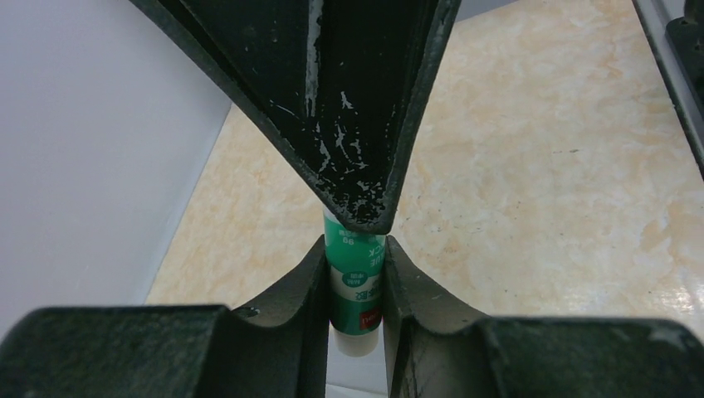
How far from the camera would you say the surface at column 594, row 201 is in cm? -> Approximately 32.3 cm
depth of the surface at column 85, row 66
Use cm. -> Approximately 57.6 cm
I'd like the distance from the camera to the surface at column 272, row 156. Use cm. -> Approximately 61.1 cm
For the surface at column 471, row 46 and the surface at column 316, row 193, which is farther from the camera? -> The surface at column 471, row 46
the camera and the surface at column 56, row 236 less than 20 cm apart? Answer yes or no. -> No
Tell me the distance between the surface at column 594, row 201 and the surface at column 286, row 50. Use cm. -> Approximately 34.4 cm
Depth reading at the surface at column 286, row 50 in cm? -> Approximately 6.9 cm
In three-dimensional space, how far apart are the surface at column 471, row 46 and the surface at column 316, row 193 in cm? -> Approximately 50.9 cm
